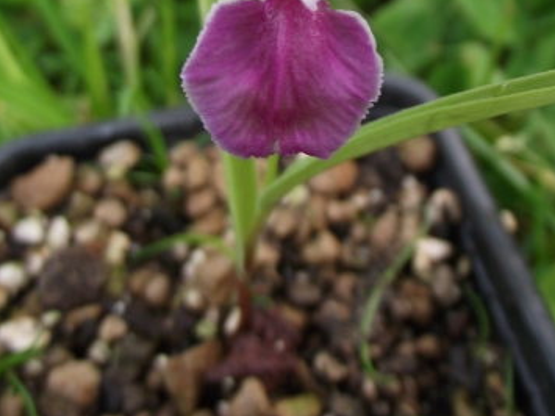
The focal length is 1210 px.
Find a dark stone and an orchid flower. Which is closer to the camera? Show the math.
Dark stone: at (71, 279), depth ≈ 17.9 cm
Orchid flower: at (285, 35), depth ≈ 13.2 cm
Depths: 13.2 < 17.9
Closer to the camera: orchid flower
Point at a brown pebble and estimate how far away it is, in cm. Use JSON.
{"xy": [189, 372], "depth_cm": 16.6}
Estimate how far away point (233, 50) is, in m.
0.13
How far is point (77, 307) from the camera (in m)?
0.18
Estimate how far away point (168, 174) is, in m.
0.20
